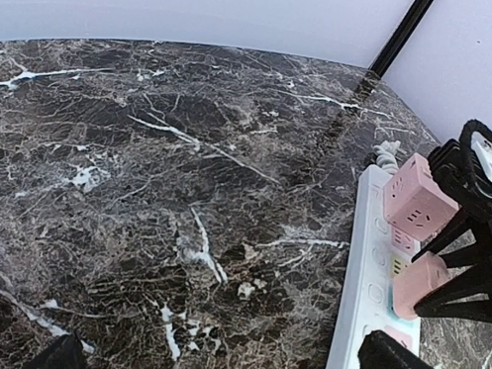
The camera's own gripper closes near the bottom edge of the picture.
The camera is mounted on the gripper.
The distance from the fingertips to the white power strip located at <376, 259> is 0.238 m.
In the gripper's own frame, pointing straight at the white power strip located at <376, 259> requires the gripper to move down.
